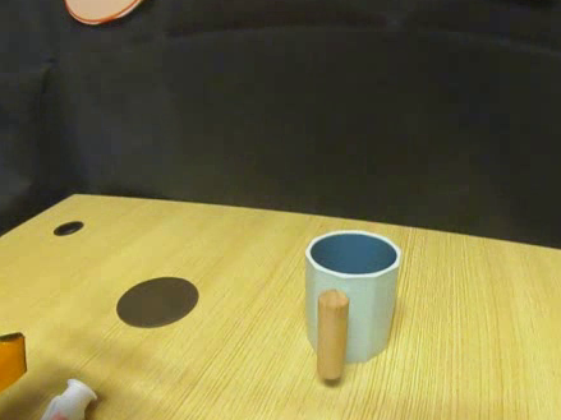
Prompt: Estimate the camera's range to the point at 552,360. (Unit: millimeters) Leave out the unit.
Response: 284

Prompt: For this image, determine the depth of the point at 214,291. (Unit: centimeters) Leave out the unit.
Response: 43.8

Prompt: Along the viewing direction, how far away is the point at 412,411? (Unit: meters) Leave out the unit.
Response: 0.255

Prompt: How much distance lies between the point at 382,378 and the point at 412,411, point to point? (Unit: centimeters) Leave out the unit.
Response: 4.4

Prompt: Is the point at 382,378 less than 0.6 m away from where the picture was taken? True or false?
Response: True.

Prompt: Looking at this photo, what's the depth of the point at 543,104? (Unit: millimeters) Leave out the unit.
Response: 402

